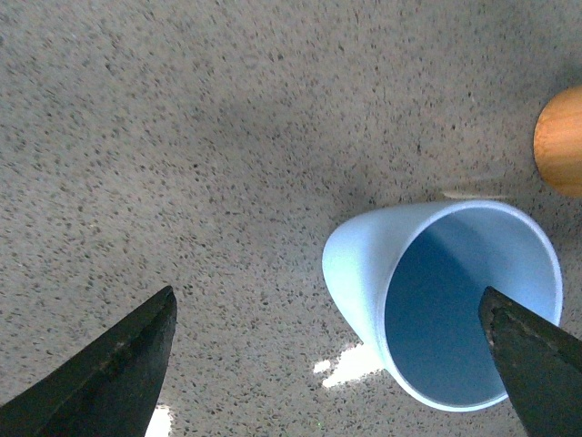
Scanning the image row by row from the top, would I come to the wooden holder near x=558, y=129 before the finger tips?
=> yes
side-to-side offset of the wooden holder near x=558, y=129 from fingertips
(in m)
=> 0.169 metres right
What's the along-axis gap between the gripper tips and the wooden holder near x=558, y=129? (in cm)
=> ~16.0 centimetres
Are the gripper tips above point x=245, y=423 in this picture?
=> yes
